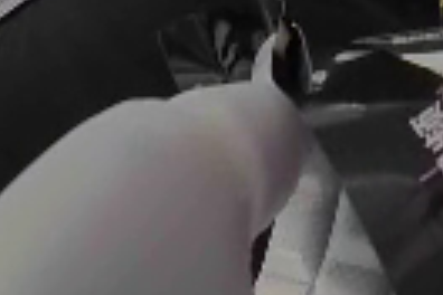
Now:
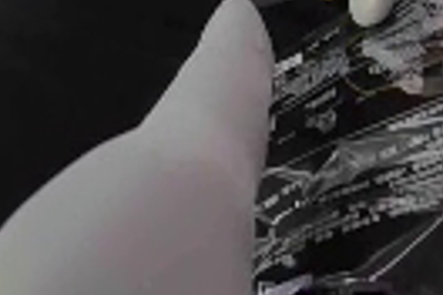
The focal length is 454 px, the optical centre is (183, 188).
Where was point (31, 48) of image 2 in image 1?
[142, 56]
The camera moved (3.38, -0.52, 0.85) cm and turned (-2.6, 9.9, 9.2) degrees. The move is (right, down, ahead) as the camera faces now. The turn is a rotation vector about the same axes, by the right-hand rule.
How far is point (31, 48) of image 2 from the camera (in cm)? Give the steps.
In image 1: (142, 56)
Lens distortion: too large to triangulate
Depth ≈ 106.5 cm
